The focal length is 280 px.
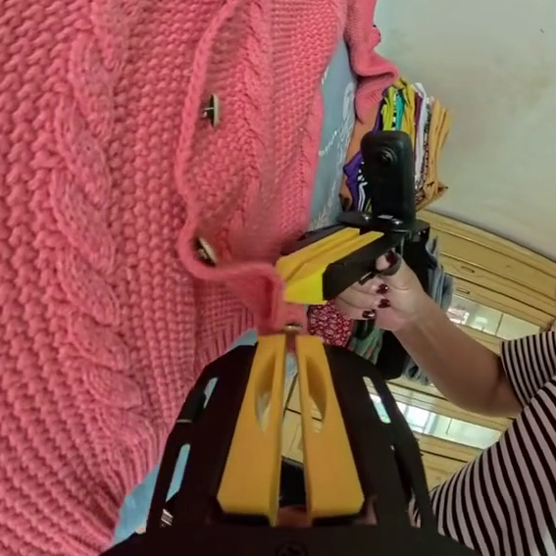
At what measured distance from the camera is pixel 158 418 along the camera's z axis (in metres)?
0.16

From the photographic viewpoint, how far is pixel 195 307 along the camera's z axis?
0.18 m

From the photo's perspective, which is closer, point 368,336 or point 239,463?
point 239,463

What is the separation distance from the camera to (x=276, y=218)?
0.27 metres

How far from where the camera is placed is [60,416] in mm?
93

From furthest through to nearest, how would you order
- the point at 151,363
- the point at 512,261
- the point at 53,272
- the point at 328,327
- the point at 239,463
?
1. the point at 512,261
2. the point at 328,327
3. the point at 151,363
4. the point at 53,272
5. the point at 239,463

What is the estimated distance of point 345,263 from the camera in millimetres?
162

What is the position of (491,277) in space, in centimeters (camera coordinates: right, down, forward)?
(138.6, -8.7, 149.5)

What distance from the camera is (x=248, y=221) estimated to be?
0.22 meters

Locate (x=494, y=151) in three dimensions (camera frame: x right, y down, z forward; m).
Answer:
(0.858, -0.583, 0.886)

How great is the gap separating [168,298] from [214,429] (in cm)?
10.3

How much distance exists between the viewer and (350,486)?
0.05 metres

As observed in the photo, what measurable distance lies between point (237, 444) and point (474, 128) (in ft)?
4.12

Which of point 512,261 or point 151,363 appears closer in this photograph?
point 151,363

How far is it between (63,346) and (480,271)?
2.00 m

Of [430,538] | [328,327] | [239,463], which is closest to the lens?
[430,538]

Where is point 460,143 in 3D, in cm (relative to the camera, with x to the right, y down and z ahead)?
(73.2, -60.8, 95.9)

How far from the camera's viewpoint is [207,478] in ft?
0.19

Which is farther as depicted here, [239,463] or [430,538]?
[239,463]

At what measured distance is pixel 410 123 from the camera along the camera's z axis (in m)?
0.67

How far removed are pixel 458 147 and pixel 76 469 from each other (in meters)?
1.42

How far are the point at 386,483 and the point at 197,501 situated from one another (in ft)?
0.16

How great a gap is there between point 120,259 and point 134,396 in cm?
7.9
